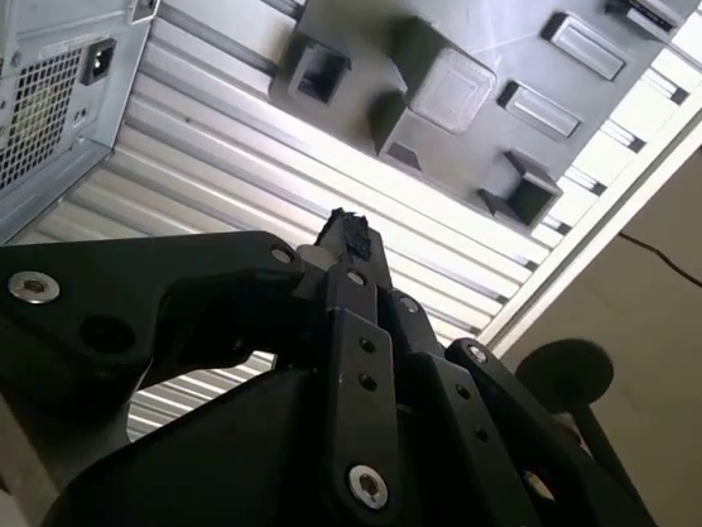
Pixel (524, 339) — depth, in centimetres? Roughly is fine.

About 154 cm.

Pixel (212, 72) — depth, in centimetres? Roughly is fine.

About 33 cm.

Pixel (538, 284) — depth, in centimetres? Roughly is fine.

About 44 cm.

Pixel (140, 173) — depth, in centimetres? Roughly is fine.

About 37 cm.

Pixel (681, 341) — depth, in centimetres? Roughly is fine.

About 158 cm.

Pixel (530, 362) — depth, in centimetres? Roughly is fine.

About 155 cm.

